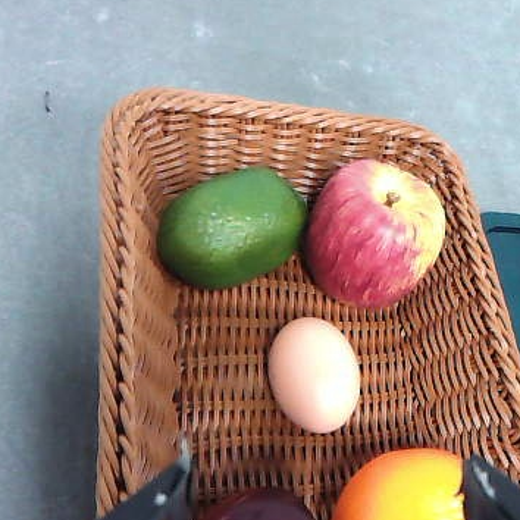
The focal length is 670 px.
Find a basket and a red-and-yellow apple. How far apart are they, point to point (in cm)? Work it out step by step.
Basket: pixel (184, 348), depth ≈ 33.8 cm
Red-and-yellow apple: pixel (376, 231), depth ≈ 32.4 cm
Gap in the image plane ≈ 11.3 cm
Depth gap = 33.8 - 32.4 = 1.4 cm
Total distance = √(gap in the image plane² + depth gap²) = √(11.3² + 1.4²) = 11.4 cm
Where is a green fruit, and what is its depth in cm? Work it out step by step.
Location: (232, 229)
Edges: (161, 258), (301, 199)
Size in pixels = √((301 - 161)² + (258 - 199)²) = 152 px
Physical size ≈ 7.7 cm
Distance from the camera = focal length · physical size / size in pixels = 670 · 7.7 / 152 = 33.9 cm
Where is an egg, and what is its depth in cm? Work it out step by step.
Location: (313, 373)
Edges: (313, 318), (313, 431)
Size in pixels = 431 - 318 = 113 px
Physical size ≈ 5.6 cm
Distance from the camera = focal length · physical size / size in pixels = 670 · 5.6 / 113 = 33.2 cm
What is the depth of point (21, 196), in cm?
36.1
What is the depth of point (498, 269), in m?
0.44
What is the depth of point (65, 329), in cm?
33.4
